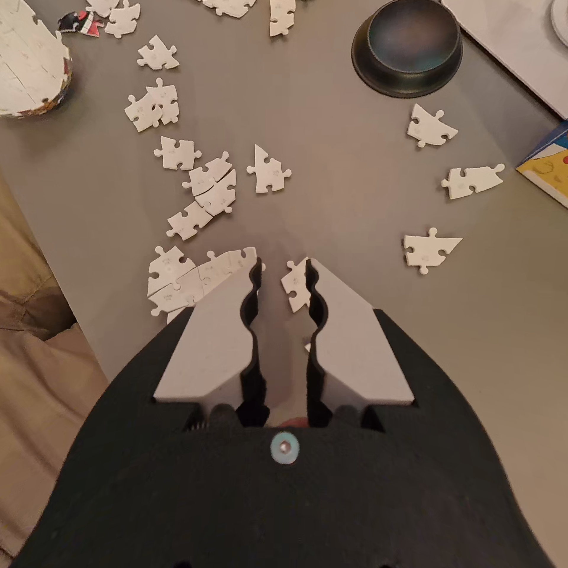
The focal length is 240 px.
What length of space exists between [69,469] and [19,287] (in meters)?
0.336

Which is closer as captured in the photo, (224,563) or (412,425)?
(224,563)

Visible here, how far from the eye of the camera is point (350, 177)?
0.194 m

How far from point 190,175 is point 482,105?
24.6 centimetres

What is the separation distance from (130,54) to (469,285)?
357mm

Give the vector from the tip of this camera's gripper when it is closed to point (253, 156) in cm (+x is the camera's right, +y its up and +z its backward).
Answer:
(-2.7, 9.3, -4.9)

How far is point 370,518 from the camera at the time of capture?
41 millimetres

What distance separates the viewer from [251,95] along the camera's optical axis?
20.9 cm

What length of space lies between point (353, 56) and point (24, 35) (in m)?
0.292

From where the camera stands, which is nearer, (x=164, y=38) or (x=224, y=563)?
(x=224, y=563)

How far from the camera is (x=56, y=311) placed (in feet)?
0.947

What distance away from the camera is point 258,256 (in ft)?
0.622

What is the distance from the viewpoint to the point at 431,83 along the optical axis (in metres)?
0.194

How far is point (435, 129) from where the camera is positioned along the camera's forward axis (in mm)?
191

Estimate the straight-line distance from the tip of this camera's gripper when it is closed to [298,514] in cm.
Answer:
12.4

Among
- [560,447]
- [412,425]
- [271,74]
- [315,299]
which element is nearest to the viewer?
[412,425]

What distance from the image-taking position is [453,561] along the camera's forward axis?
3.7 cm

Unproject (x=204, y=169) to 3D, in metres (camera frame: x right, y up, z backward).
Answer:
(-0.068, 0.098, -0.203)

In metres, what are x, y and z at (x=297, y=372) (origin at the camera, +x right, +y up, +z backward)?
(0.010, -0.065, -0.176)

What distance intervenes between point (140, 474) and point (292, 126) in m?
0.235

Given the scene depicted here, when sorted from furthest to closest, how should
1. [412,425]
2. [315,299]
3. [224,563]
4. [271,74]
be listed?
[271,74] > [315,299] > [412,425] > [224,563]

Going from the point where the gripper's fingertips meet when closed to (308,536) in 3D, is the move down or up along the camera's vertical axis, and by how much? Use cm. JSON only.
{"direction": "down", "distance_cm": 5.6}

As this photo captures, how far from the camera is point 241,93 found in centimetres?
21.0

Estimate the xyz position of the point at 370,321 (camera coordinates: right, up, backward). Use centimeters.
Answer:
(3.2, -1.4, -8.9)

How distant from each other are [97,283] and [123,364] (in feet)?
0.227

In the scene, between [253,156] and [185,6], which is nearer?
[253,156]

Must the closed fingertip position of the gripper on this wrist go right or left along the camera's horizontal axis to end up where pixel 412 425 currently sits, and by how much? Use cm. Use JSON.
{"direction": "right", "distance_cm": 3.0}
